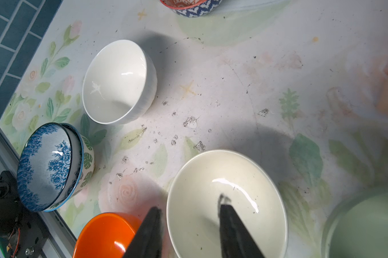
### offset fingertips→the cream bowl at (256, 229), gripper frame, all three axes
Right 80 mm / down 128 mm / forward 74 mm

### The leaf bowl at (87, 160) - right of the hand or not?
No

### please estimate depth for the leaf bowl at (87, 160)
~292 mm

